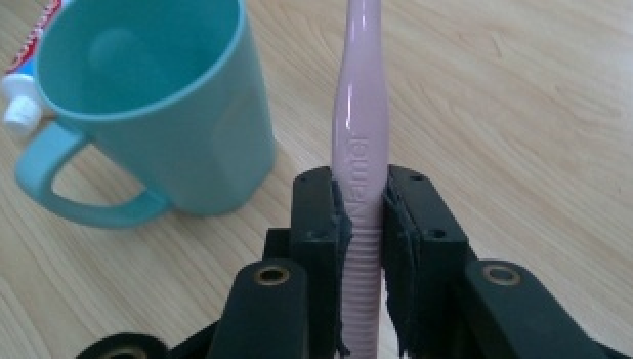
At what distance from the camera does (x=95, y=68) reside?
208 millimetres

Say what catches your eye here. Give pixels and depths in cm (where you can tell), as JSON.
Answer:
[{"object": "pale pink toothbrush", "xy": [359, 126], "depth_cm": 9.5}, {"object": "teal mug", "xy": [154, 95]}]

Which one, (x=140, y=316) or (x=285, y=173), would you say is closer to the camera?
(x=140, y=316)

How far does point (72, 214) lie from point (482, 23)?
0.867ft

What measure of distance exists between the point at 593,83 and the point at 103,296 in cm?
29.8

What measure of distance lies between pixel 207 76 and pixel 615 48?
25.2 centimetres

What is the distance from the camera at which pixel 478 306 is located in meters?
0.066

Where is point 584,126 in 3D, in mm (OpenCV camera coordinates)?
(149, -30, 246)

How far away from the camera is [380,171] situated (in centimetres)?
9.7

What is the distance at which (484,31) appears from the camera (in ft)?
0.944

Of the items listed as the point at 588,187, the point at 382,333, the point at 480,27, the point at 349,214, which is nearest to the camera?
the point at 349,214

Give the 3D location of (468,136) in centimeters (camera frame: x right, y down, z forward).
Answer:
(8.6, -2.4, 25.1)

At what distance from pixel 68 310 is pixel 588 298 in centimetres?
25.5

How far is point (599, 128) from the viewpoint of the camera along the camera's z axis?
244 millimetres

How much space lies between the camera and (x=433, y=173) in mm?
242

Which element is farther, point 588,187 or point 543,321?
point 588,187

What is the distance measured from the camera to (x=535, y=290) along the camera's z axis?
6.7 centimetres

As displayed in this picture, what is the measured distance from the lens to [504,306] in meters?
0.063
